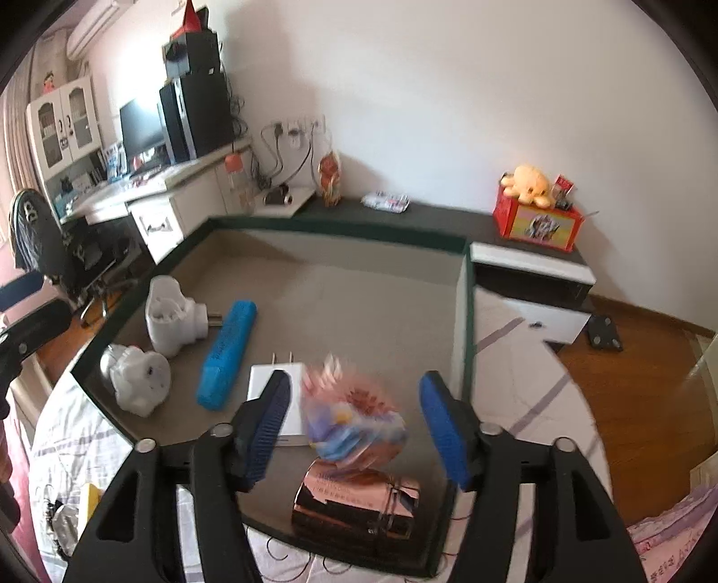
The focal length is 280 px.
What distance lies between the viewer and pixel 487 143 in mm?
839

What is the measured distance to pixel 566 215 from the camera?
2.424 feet

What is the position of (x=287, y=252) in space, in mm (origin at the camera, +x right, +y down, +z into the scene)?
(-69, -57, 280)

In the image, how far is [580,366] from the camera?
2.980 ft

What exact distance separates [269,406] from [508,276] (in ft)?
3.189

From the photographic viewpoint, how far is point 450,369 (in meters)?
0.185

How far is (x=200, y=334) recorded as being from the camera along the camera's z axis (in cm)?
21.0

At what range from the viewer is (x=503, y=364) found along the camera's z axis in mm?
186

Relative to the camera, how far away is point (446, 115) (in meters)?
0.812

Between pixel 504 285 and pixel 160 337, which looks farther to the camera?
pixel 504 285

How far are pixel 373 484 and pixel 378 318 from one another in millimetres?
142

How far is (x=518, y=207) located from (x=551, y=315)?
41.6cm

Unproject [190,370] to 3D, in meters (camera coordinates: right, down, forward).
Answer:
(-0.133, 0.052, 0.194)

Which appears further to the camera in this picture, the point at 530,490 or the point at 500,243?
the point at 500,243

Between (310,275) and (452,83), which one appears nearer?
(310,275)

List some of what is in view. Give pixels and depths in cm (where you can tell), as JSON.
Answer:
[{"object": "crinkly plastic packet", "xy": [355, 417]}, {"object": "white charger", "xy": [295, 411]}, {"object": "shiny pink box", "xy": [359, 502], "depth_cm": 9.5}]

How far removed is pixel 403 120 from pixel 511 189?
0.476 metres

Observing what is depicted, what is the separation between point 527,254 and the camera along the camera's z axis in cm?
81.8
